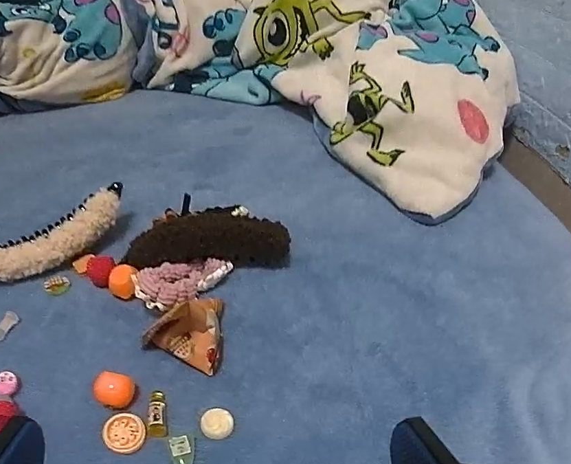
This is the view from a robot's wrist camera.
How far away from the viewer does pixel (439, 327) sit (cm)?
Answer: Approximately 29.2 cm
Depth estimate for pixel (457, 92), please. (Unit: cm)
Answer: Approximately 45.1 cm
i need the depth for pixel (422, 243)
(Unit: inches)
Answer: Approximately 14.6 in
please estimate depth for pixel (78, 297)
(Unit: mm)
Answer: Approximately 289 mm
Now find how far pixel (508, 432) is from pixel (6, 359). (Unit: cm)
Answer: Approximately 34.7 cm
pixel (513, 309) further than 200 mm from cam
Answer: Yes
